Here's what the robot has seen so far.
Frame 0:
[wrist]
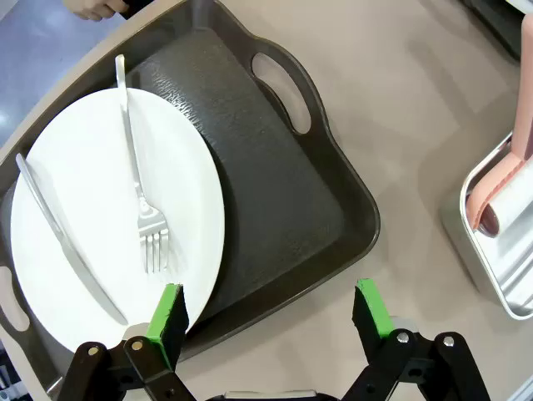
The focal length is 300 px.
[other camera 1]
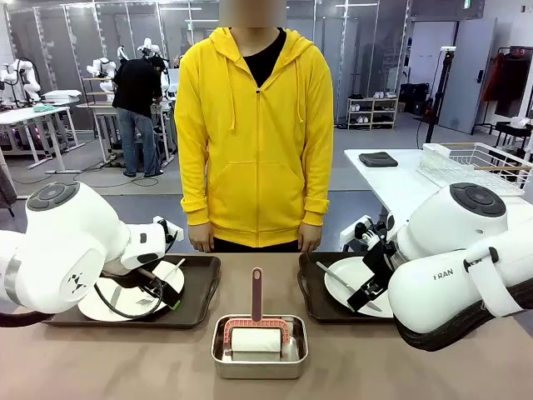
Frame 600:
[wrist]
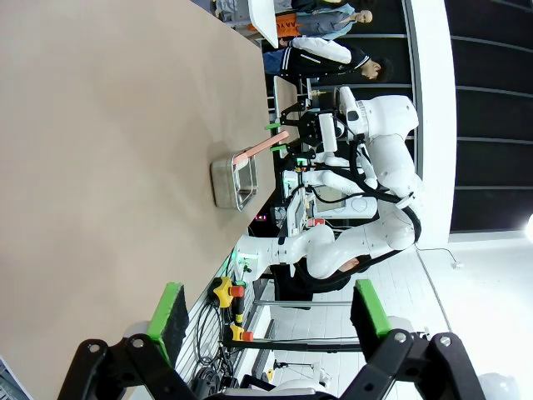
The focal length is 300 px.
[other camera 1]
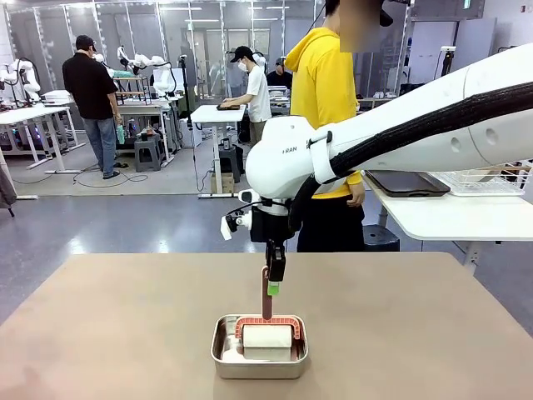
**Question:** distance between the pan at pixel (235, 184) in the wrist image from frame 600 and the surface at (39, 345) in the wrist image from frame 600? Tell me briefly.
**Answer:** Around 478 mm, point to point.

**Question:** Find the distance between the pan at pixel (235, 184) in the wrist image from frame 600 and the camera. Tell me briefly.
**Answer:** About 627 mm.

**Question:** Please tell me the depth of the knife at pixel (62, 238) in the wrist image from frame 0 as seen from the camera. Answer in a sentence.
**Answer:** It's 252 mm away.

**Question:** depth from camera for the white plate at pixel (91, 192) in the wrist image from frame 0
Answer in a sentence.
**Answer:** The camera is 254 mm from the white plate at pixel (91, 192) in the wrist image from frame 0.

